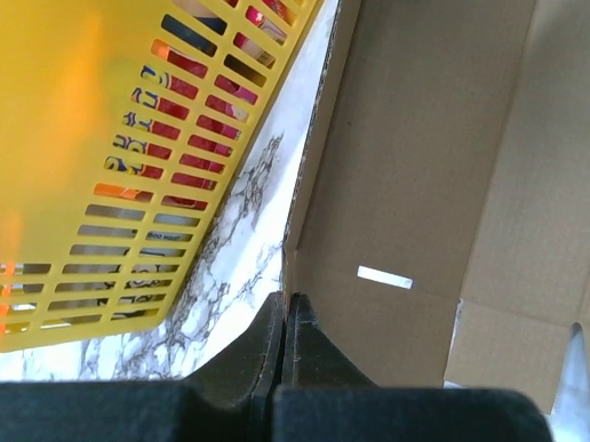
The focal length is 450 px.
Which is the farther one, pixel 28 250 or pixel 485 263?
pixel 28 250

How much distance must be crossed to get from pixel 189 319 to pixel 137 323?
41mm

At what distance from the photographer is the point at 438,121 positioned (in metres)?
0.219

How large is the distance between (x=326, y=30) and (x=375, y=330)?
0.224 m

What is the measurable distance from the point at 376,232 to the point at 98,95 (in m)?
0.171

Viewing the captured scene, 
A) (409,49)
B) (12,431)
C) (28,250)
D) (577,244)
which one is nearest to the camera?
(12,431)

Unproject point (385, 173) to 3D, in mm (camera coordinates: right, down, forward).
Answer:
(44, -23, 217)

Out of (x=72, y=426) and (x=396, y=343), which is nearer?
(x=72, y=426)

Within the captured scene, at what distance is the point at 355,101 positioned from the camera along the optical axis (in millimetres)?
216

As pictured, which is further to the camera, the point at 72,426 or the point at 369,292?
the point at 369,292

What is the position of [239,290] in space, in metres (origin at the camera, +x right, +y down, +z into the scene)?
(-0.042, 0.054, 0.343)

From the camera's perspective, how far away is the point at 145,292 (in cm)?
35.2

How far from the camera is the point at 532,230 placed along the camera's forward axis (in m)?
0.210

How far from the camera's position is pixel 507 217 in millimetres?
217

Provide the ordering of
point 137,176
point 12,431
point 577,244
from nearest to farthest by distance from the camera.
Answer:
point 12,431
point 577,244
point 137,176

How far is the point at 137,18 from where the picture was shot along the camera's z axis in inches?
9.84

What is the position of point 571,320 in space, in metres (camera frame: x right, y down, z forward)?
(0.125, 0.045, 0.195)

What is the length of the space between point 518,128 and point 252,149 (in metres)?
0.203

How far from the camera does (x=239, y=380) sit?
0.076 metres

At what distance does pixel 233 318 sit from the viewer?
1.122 feet

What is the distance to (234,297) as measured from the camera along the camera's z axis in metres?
0.345

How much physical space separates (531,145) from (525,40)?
0.175 ft
